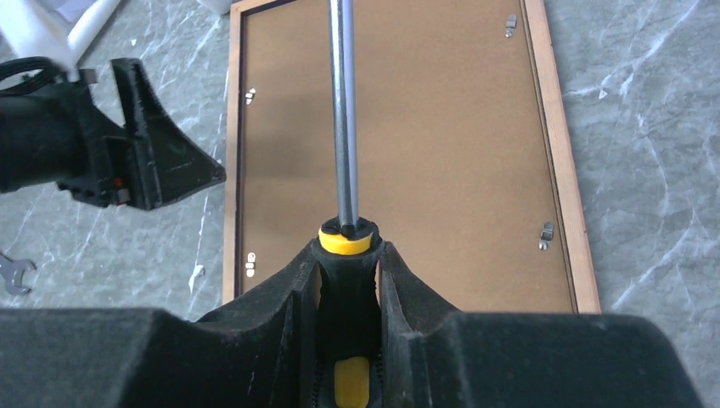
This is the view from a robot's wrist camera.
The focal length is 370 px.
(1) What depth would a depth sensor at the camera report for the yellow-and-black screwdriver at x=343, y=127? A rough figure will do.
Solution: About 10 centimeters
(2) Point x=497, y=55 — depth? A rough figure will do.
Solution: About 35 centimeters
(3) Need depth of point x=466, y=170 from the camera. A rough figure will do.
Solution: About 34 centimeters
(4) Who is nearer to the camera, point x=640, y=163 or point x=130, y=228?
Solution: Point x=640, y=163
(5) Tell me the distance from the viewpoint to point x=616, y=201. A rough figure will do.
Solution: About 30 centimeters
(6) What's the depth to point x=251, y=38? A rough figure will do.
Solution: About 45 centimeters
(7) how far away is point x=609, y=154 from the camera in this shot
A rough figure will do.
Solution: About 30 centimeters
